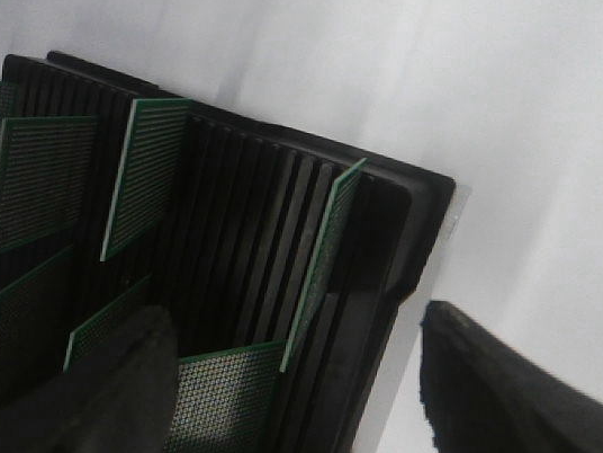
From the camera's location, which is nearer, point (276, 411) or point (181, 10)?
point (276, 411)

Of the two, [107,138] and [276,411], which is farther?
[107,138]

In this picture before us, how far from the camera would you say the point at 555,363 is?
226mm

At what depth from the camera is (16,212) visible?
0.796ft

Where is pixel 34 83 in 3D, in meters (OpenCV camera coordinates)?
(-0.151, -0.080, 0.309)

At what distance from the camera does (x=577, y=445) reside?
0.068 metres

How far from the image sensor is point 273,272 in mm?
247

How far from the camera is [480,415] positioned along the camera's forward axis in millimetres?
90

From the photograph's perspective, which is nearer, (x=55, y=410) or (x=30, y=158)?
(x=55, y=410)

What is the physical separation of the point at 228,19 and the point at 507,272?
7.55 inches

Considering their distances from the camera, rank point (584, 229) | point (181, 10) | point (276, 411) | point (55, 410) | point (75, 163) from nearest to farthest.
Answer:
point (55, 410) < point (584, 229) < point (276, 411) < point (75, 163) < point (181, 10)

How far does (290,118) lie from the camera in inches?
10.98

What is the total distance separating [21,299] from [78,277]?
0.043m

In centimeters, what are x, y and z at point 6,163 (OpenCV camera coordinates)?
(-12.2, -2.6, 22.6)

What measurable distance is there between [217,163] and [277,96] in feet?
0.173

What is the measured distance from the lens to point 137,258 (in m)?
0.280

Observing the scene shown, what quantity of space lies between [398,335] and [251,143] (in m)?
0.110

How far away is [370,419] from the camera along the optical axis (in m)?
0.259

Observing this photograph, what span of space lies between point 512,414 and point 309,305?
12.6 centimetres

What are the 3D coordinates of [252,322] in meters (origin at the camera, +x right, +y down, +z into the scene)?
(-0.022, 0.044, 0.254)

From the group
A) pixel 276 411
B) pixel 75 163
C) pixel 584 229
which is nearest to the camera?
pixel 584 229

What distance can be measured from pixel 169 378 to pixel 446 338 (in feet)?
0.173

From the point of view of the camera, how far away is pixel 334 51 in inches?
10.62
